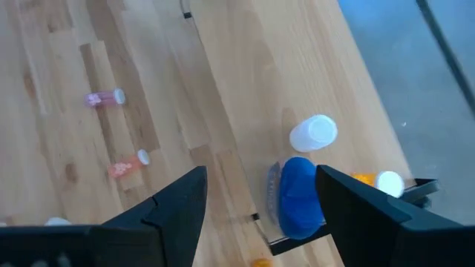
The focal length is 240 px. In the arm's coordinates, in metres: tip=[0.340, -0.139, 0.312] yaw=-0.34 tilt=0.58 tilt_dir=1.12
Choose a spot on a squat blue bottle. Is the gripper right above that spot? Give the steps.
Squat blue bottle: at (298, 196)
Going straight down, the gripper lands at: (235, 183)
Error right in the image ≈ 0.041 m
Error up in the image ≈ -0.013 m
Image right, in the arm's axes = (cos(yaw), sin(yaw)) = (cos(-0.34), sin(-0.34)) = (0.943, -0.333)
Image up, in the arm's axes = (-sin(yaw), cos(yaw)) = (0.333, 0.943)
Move = error right × image right + error up × image up = 0.041 × (0.943, -0.333) + (-0.013) × (0.333, 0.943) = (0.034, -0.026) m
Goal = tip + move = (0.340, -0.139) + (0.034, -0.026) = (0.374, -0.165) m
Length of the move = √(0.034² + (-0.026)²) = 0.043 m
Lined up (within 0.02 m)? 0.043 ≥ 0.02, so no
